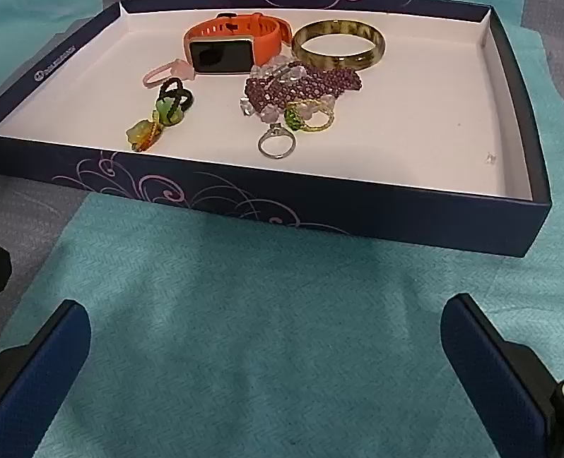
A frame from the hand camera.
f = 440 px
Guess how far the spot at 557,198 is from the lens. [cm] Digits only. 17.2
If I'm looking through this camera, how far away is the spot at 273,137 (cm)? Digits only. 21.6
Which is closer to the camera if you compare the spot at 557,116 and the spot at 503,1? spot at 557,116
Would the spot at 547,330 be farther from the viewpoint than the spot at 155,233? no
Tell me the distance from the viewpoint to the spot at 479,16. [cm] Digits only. 24.8
